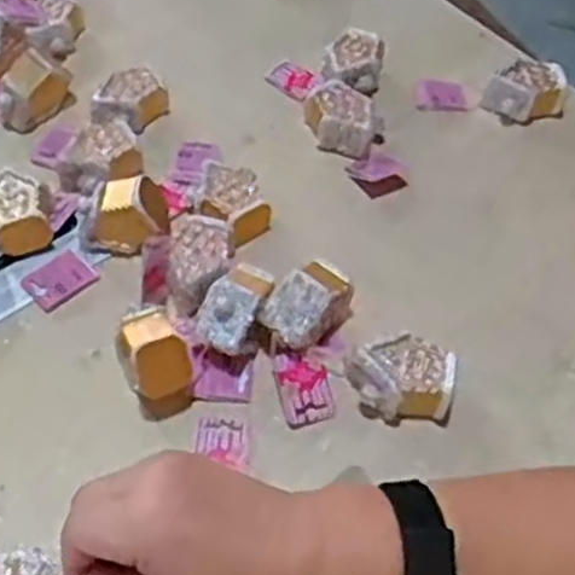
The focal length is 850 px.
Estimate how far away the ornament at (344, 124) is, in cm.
92.8
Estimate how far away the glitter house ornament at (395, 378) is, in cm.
72.5
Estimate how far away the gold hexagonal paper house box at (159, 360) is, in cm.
71.6
